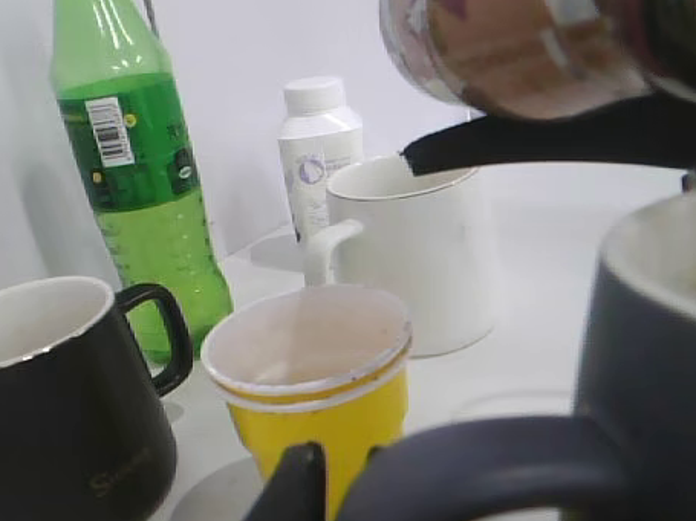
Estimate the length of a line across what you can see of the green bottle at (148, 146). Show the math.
Real size ≈ 6.0 cm
Endpoints: (76, 165), (189, 136)
Size in the image = √((189 - 76)² + (165 - 136)²) = 117 px
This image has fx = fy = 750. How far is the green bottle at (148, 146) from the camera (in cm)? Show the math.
Distance from the camera = focal length · real size / size in the image = 750 · 6.0 / 117 = 38.5 cm
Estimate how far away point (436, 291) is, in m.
0.384
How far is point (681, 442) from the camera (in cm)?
7.4
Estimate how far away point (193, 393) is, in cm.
40.1
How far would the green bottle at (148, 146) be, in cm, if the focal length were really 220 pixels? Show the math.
Distance from the camera = focal length · real size / size in the image = 220 · 6.0 / 117 = 11.3 cm
